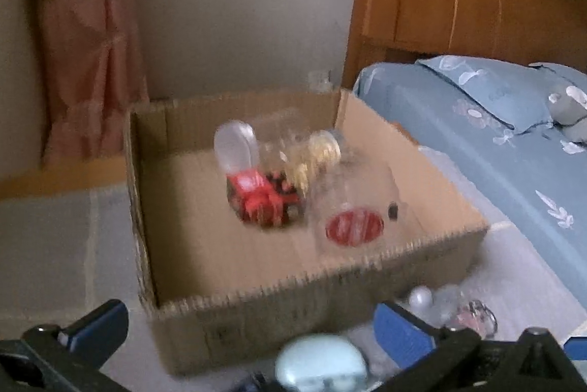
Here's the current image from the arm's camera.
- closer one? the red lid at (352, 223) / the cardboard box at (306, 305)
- The cardboard box
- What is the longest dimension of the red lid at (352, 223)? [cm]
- 4.4 centimetres
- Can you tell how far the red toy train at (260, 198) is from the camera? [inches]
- 11.7 inches
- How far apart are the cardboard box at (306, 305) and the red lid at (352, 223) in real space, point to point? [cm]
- 7.6 centimetres
